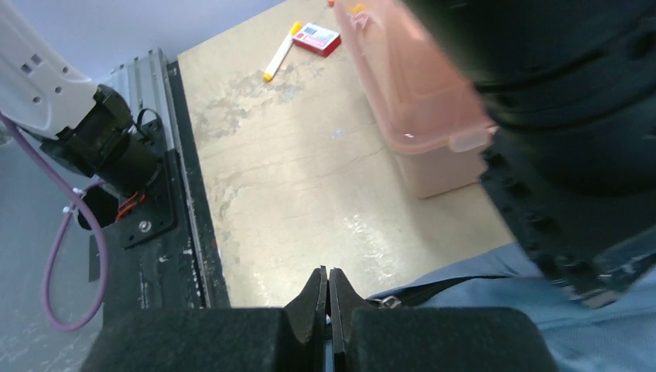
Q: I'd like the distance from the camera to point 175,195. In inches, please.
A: It's roughly 16.7in from the lens.
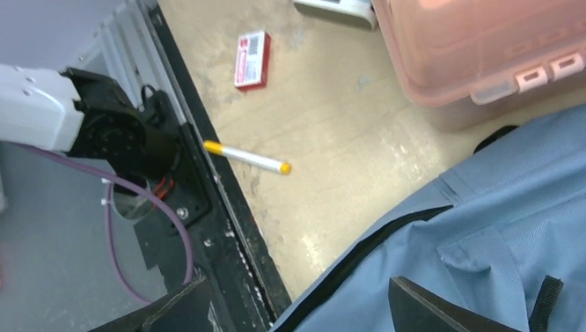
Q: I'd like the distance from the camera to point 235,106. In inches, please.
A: It's roughly 19.0in from the lens.
